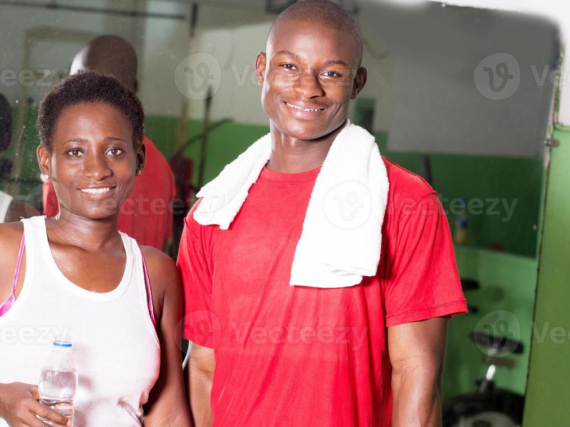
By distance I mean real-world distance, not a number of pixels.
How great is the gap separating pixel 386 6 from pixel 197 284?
1.70 metres

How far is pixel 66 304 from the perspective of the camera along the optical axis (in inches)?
62.9

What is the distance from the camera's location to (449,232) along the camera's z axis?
1.74 m

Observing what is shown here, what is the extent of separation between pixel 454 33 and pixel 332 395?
1.99 meters

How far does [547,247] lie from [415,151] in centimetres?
73

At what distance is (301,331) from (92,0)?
5.69 ft

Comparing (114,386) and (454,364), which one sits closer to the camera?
(114,386)

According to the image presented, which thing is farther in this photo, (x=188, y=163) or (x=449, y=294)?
(x=188, y=163)

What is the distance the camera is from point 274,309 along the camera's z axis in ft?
5.71

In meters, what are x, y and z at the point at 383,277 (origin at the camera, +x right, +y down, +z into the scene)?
(0.23, 0.15, 1.77)

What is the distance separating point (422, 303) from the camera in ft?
5.60

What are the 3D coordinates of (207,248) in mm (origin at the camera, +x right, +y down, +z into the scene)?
(-198, 91, 1890)

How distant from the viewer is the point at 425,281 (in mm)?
1709

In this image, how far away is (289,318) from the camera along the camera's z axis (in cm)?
172

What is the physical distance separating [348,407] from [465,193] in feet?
5.62

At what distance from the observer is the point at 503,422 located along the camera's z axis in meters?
3.27

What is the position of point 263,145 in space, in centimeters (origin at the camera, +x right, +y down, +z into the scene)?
(-6, -18, 197)

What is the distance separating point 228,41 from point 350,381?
1642mm

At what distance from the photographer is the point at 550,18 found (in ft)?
10.8

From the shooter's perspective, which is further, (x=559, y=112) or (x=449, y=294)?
(x=559, y=112)

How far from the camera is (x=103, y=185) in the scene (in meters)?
1.69
